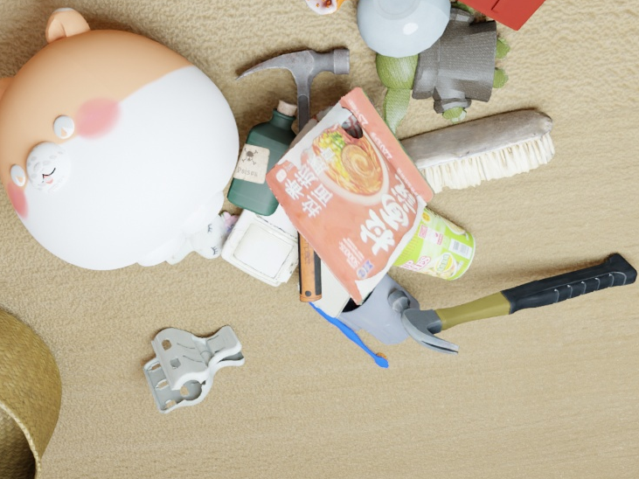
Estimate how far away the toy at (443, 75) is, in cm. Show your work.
Edge pixels: (381, 113), (497, 32)
True span ≈ 16.4 cm
Span in pixels = √((497 - 381)² + (113 - 32)²) = 141 px
Focal length ≈ 800 px
Distance = focal length · true span / span in pixels = 800 · 16.4 / 141 = 93.0 cm
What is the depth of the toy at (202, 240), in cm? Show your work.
Edge pixels: (171, 264), (235, 214)
True span ≈ 11.0 cm
Span in pixels = √((235 - 171)² + (264 - 214)²) = 81 px
Distance = focal length · true span / span in pixels = 800 · 11.0 / 81 = 108.6 cm
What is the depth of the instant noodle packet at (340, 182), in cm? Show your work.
Edge pixels: (304, 128), (401, 250)
True span ≈ 16.8 cm
Span in pixels = √((401 - 304)² + (250 - 128)²) = 156 px
Distance = focal length · true span / span in pixels = 800 · 16.8 / 156 = 86.2 cm
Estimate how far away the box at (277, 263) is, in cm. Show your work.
Edge pixels: (230, 231), (349, 297)
True span ≈ 17.9 cm
Span in pixels = √((349 - 230)² + (297 - 231)²) = 136 px
Distance = focal length · true span / span in pixels = 800 · 17.9 / 136 = 105.3 cm
